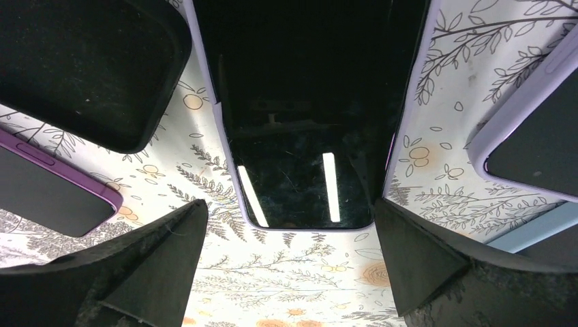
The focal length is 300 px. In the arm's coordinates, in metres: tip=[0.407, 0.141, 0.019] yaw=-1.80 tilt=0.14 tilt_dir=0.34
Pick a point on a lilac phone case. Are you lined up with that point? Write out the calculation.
Lilac phone case: at (553, 71)
Spot straight below the gripper: (290, 196)
Gap right in the picture ≈ 0.088 m
Gap up in the picture ≈ 0.071 m
Picture right, in the arm's axes = (cos(yaw), sin(yaw)) = (cos(-1.80), sin(-1.80)) = (-0.227, -0.974)
Picture up, in the arm's axes = (-sin(yaw), cos(yaw)) = (0.974, -0.227)
Move = gap right * picture right + gap up * picture up = 0.088 * (-0.227, -0.974) + 0.071 * (0.974, -0.227) = (0.049, -0.102) m
Target = tip + move = (0.407, 0.141) + (0.049, -0.102) = (0.456, 0.039) m
Distance to move = sqrt(0.049^2 + (-0.102)^2) = 0.113 m
Lined up (within 0.02 m)? 0.113 >= 0.02, so no
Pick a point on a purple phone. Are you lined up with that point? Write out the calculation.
Purple phone: at (51, 194)
Spot straight below the gripper: (290, 196)
Gap right in the picture ≈ -0.140 m
Gap up in the picture ≈ -0.011 m
Picture right, in the arm's axes = (cos(yaw), sin(yaw)) = (cos(-1.80), sin(-1.80)) = (-0.227, -0.974)
Picture up, in the arm's axes = (-sin(yaw), cos(yaw)) = (0.974, -0.227)
Move = gap right * picture right + gap up * picture up = -0.140 * (-0.227, -0.974) + (-0.011) * (0.974, -0.227) = (0.021, 0.139) m
Target = tip + move = (0.407, 0.141) + (0.021, 0.139) = (0.428, 0.280) m
Distance to move = sqrt(0.021^2 + 0.139^2) = 0.141 m
Lined up (within 0.02 m)? 0.141 >= 0.02, so no
